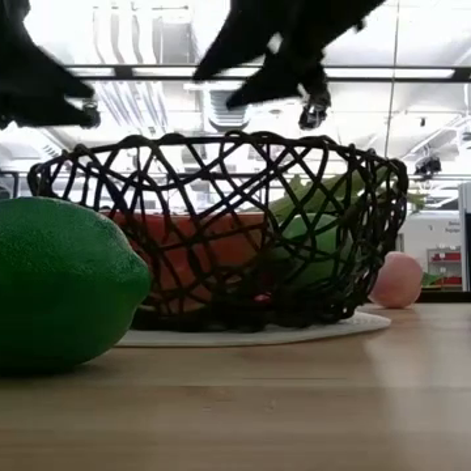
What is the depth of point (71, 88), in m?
0.356
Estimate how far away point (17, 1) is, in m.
0.386
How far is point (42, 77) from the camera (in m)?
0.344
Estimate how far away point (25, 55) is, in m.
0.341
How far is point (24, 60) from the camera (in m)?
0.341
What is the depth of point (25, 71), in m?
0.340
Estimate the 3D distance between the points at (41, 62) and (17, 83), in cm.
2.8
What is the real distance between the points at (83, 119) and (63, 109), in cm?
2.1
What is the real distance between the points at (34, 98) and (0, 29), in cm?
11.5
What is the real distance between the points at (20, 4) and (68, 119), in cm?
10.8
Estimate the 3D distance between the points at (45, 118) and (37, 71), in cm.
9.1
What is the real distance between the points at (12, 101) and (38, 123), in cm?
3.2
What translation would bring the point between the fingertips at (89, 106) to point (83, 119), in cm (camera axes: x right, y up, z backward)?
-1.7, -0.3, -3.3
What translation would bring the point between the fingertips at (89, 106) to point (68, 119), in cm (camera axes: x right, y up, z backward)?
-3.0, -0.4, -2.9
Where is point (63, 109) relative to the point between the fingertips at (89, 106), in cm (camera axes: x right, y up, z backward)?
-3.6, 0.6, -2.9
